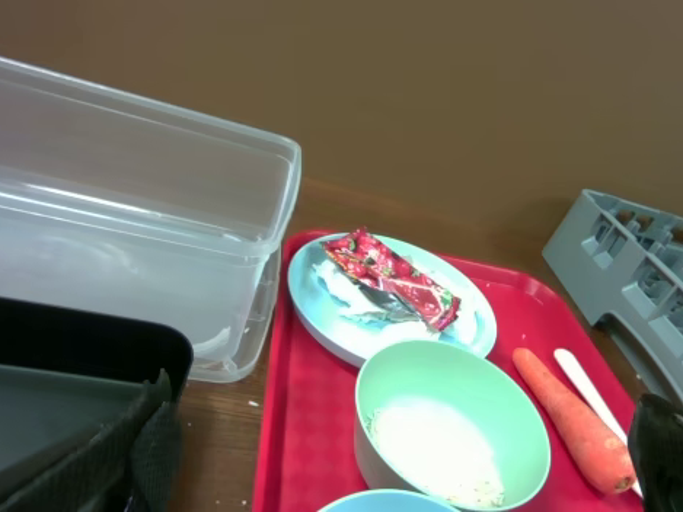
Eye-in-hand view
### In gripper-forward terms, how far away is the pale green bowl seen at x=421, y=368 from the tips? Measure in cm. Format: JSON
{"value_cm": 17.6}

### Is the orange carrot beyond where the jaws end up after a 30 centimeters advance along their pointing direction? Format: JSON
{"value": false}

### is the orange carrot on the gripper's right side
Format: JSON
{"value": true}

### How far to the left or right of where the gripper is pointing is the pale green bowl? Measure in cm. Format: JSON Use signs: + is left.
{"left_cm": -1.1}

